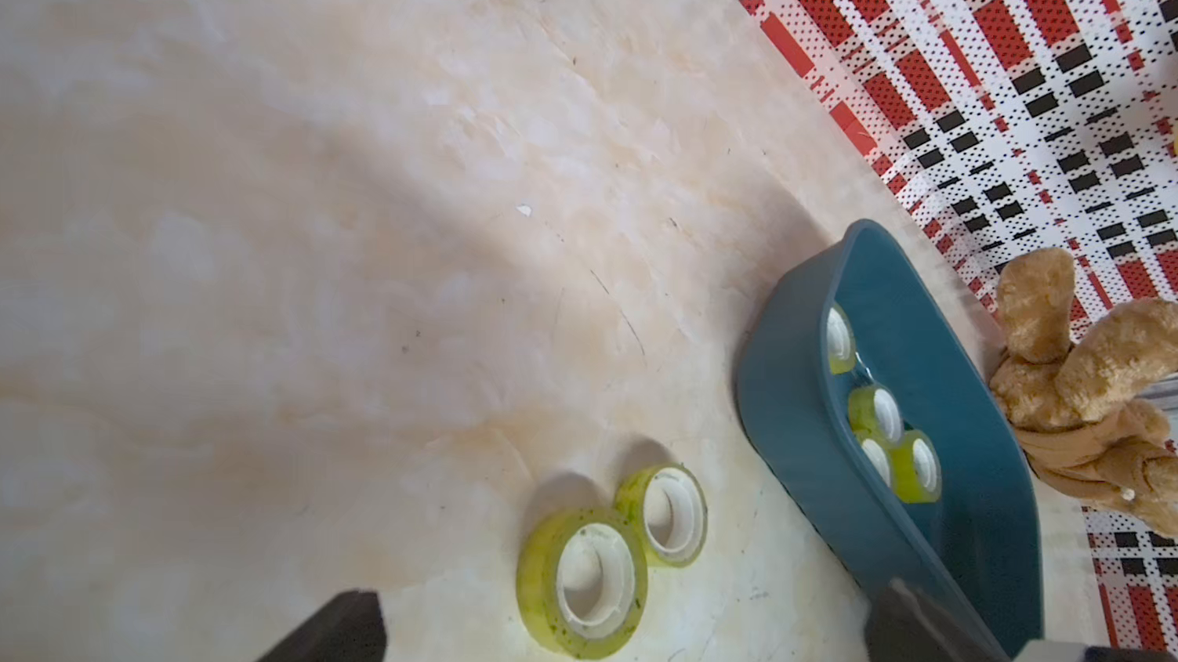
I want to know how far the brown plush seen at column 1093, row 435 is from the tape roll seen at column 581, row 569. In cm, please. Format: JSON
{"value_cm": 55.7}

The tape roll seen at column 581, row 569 width? In cm, please. Format: JSON
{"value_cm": 5.0}

Work out whether the brown plush or the tape roll seen at column 581, row 569 is the more distant one. Format: JSON
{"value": "brown plush"}

